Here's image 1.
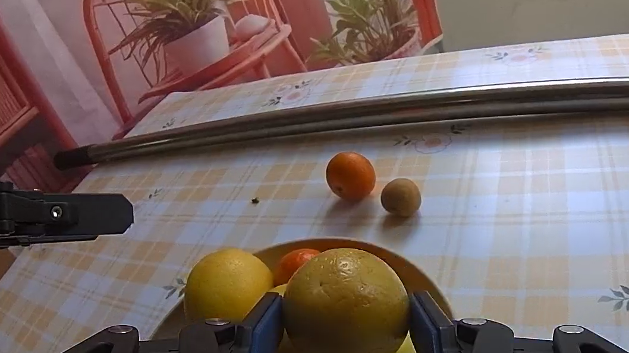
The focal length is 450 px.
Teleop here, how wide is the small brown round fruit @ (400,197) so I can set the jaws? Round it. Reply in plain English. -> Approximately 3 cm.
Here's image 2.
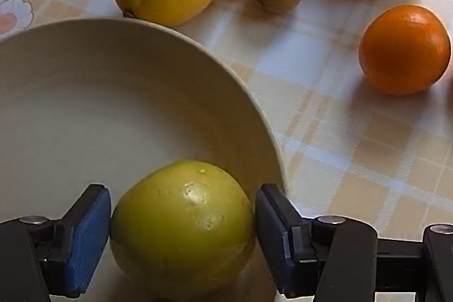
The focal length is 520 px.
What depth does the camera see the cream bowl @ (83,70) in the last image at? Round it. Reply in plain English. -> It's about 24 cm away.
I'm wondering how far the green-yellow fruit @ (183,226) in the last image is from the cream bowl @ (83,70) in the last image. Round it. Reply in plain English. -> I get 13 cm.
